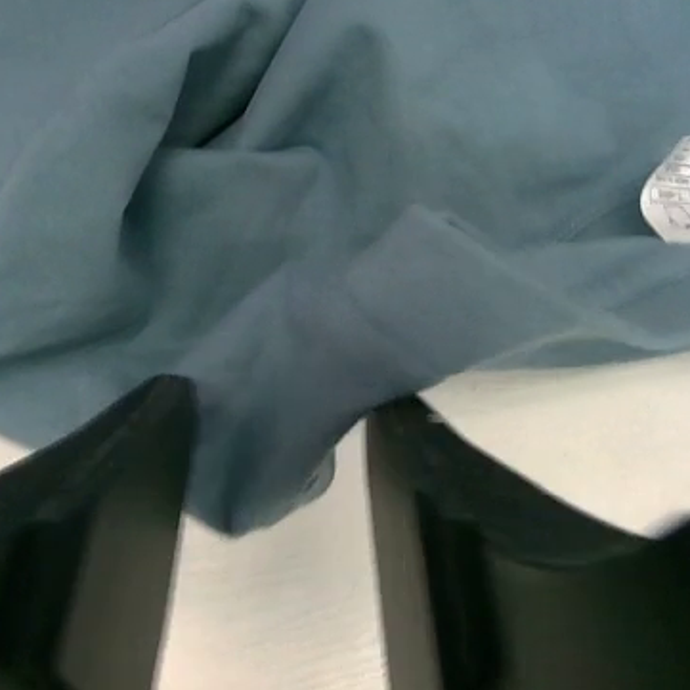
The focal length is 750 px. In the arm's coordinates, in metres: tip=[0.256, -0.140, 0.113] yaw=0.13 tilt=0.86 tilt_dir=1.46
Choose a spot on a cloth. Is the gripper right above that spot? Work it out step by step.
Cloth: pixel (297, 125)
Where the gripper would land: (276, 392)
Error right in the image ~ 0.018 m
Error up in the image ~ 0.063 m
Image right, in the arm's axes = (cos(yaw), sin(yaw)) = (cos(0.13), sin(0.13)) = (0.992, 0.130)
Image up, in the arm's axes = (-sin(yaw), cos(yaw)) = (-0.130, 0.992)
Move = error right * image right + error up * image up = 0.018 * (0.992, 0.130) + 0.063 * (-0.130, 0.992) = (0.010, 0.065) m
Goal = tip + move = (0.256, -0.140) + (0.010, 0.065) = (0.266, -0.075) m
Length of the move = sqrt(0.010**2 + 0.065**2) = 0.066 m
Lined up (within 0.02 m)? 0.066 >= 0.02, so no
